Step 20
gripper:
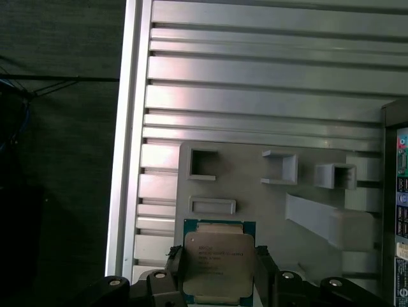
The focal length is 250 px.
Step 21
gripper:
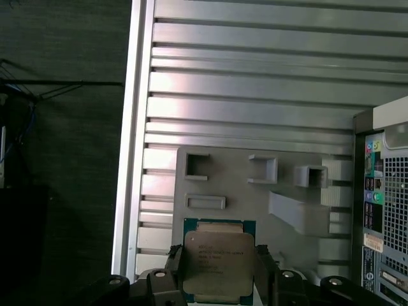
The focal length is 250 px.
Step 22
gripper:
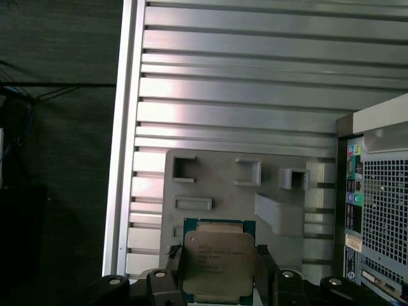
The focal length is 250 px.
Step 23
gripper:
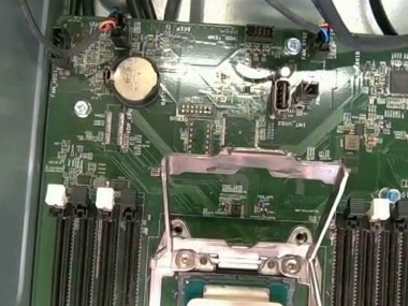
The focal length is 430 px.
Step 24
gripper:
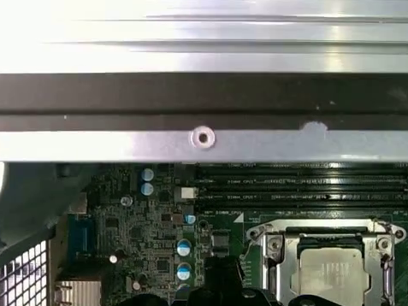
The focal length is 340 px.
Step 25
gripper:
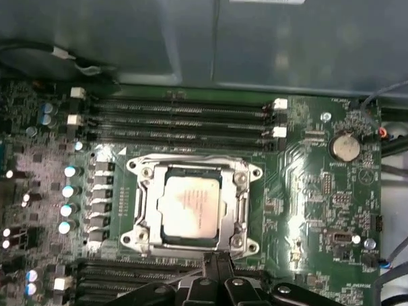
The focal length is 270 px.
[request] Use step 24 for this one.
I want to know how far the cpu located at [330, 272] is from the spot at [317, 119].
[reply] I'd say 174 mm.
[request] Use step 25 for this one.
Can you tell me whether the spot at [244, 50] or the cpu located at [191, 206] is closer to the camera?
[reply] The spot at [244, 50] is closest.
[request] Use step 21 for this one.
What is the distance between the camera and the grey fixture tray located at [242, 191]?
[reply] The depth is 375 mm.
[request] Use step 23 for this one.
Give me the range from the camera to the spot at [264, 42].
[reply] I'd estimate 200 mm.
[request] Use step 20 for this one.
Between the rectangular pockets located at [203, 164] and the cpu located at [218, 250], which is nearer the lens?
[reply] That's the cpu.
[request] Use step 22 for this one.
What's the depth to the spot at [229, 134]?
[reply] Approximately 401 mm.
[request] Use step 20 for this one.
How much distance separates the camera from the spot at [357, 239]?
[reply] I'd say 185 mm.
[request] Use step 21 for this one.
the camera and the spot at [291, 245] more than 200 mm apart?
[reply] Yes
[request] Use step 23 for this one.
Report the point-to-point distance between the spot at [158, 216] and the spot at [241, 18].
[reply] approx 106 mm
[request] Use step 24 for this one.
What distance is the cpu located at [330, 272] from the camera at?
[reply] The cpu located at [330, 272] sits about 213 mm away.
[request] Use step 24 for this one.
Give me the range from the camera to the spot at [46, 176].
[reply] I'd estimate 119 mm.
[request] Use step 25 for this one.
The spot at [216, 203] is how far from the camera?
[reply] 193 mm.
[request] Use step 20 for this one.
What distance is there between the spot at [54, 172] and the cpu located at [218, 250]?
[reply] The distance is about 1251 mm.
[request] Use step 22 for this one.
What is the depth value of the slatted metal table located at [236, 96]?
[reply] Looks like 404 mm.
